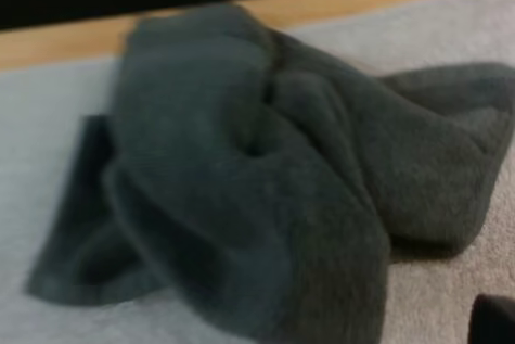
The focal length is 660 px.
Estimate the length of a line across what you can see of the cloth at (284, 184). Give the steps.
Physical size: about 21.8 cm
Edges: (90, 120), (465, 245)
Apparent size = sqrt((465 - 90)^2 + (245 - 120)^2) = 395 px
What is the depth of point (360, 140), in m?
0.330
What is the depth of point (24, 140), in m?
0.443
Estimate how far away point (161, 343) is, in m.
0.361
